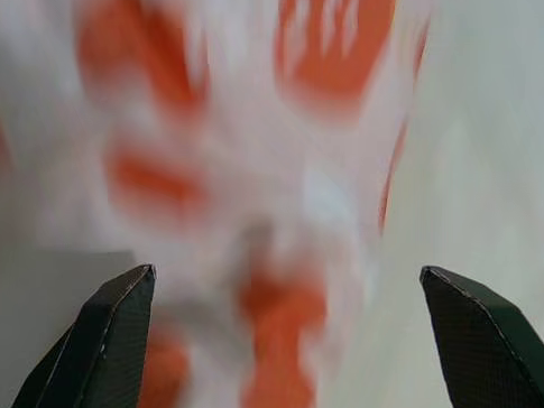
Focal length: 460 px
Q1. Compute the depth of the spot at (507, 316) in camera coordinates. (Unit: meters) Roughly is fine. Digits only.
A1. 0.08

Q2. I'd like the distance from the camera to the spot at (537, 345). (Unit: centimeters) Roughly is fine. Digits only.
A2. 8

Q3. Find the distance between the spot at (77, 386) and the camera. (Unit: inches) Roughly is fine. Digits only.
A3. 3

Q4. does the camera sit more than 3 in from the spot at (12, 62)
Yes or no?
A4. yes

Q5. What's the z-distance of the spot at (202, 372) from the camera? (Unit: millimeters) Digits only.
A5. 132

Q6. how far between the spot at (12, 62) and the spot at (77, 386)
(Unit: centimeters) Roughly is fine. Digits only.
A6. 7

